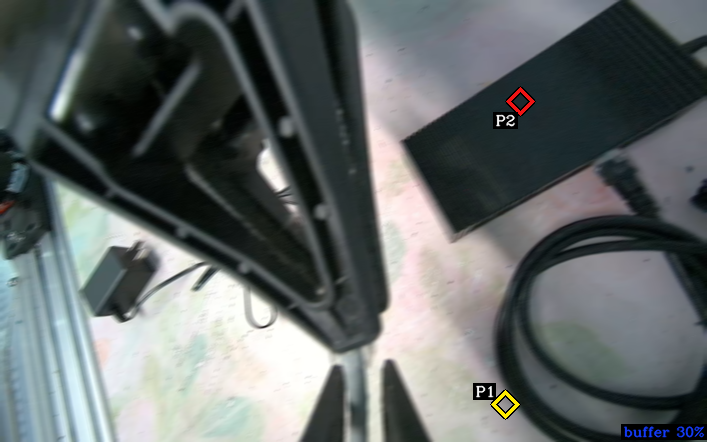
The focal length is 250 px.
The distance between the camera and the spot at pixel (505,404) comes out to 14.4 cm.
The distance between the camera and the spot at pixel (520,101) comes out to 14.6 cm.
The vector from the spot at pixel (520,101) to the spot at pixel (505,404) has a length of 16.6 cm.
